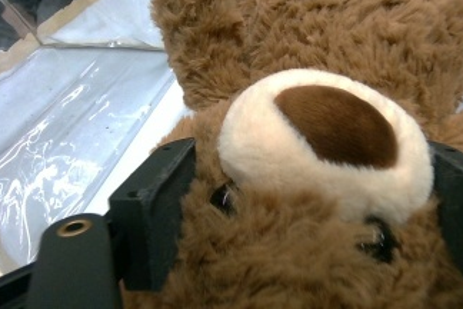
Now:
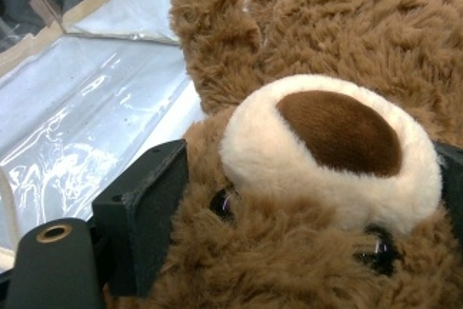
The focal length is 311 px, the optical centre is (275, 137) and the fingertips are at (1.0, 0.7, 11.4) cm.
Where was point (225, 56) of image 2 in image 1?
[210, 49]
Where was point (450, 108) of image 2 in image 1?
[433, 100]
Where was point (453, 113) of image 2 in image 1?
[435, 105]
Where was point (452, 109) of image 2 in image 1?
[434, 101]
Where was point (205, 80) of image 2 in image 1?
[189, 73]
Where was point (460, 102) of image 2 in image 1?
[441, 94]
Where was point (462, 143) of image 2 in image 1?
[443, 134]
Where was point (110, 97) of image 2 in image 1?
[91, 106]
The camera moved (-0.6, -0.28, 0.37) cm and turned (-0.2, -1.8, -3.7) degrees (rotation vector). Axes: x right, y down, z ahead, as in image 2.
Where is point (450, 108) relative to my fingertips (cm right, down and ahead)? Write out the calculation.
In image 1: (433, 100)
Lens distortion: too large to triangulate
Depth ~ 13.4 cm
Right of the camera = (x - centre x) * depth / focal length = (450 - 275) * 13.4 / 311 = 7.5 cm
Down from the camera = (y - centre y) * depth / focal length = (108 - 137) * 13.4 / 311 = -1.2 cm
From the fingertips = (right, down, depth) - fingertips = (7.5, -1.2, 13.4) - (1.0, 0.7, 11.4) = (6.5, -1.9, 2.0) cm
Between the fingers? no
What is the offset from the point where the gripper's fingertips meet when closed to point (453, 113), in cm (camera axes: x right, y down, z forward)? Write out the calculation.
In image 1: (435, 105)
Lens distortion: small
Corrected for the turn = (435, 105) rotated by (0.2, 1.8, 3.7) degrees = (449, 114)
Parallax in x = 449 - 453 = -4 px, too small to triangulate
Depth ~ 13.3 cm
Right of the camera = (x - centre x) * depth / focal length = (453 - 275) * 13.3 / 311 = 7.6 cm
Down from the camera = (y - centre y) * depth / focal length = (113 - 137) * 13.3 / 311 = -1.0 cm
From the fingertips = (right, down, depth) - fingertips = (7.6, -1.0, 13.3) - (1.0, 0.7, 11.4) = (6.6, -1.7, 1.9) cm
Between the fingers? no
